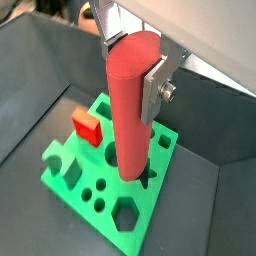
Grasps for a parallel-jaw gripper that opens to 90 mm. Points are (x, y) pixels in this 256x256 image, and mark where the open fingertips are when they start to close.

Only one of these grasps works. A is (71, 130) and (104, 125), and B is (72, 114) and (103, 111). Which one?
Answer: A

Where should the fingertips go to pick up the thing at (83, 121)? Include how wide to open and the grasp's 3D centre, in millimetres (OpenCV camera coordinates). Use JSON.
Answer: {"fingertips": [[78, 144], [99, 117]], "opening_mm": 72, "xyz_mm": [-82, 4, 362]}

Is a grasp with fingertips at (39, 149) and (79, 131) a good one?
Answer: No

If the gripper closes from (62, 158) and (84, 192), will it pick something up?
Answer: No

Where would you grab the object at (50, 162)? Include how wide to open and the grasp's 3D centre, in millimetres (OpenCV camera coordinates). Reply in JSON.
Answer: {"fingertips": [[44, 163], [83, 171]], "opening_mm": 88, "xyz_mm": [-126, 61, 319]}

